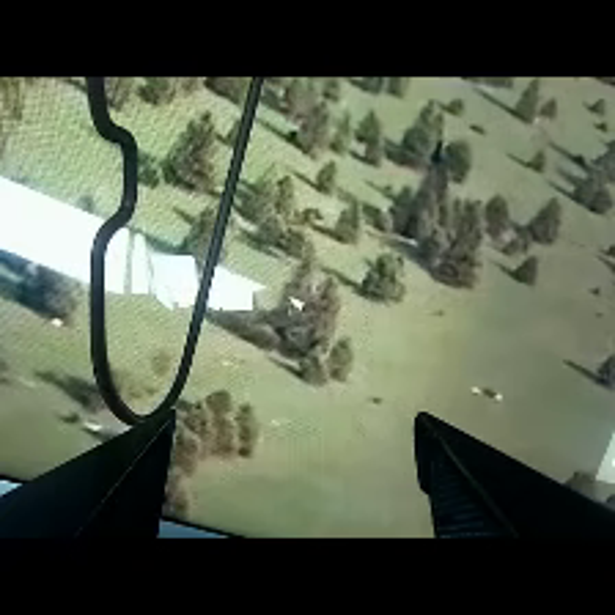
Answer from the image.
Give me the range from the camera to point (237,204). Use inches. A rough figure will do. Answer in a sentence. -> Measured from the camera, point (237,204) is 10 in away.
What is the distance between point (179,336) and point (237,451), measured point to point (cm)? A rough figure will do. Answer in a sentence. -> Point (237,451) lies at a distance from point (179,336) of about 5 cm.
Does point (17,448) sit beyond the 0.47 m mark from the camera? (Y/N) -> N
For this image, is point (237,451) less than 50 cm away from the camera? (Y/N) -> Y
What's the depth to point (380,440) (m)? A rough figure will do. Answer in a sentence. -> Point (380,440) sits 0.28 m from the camera.
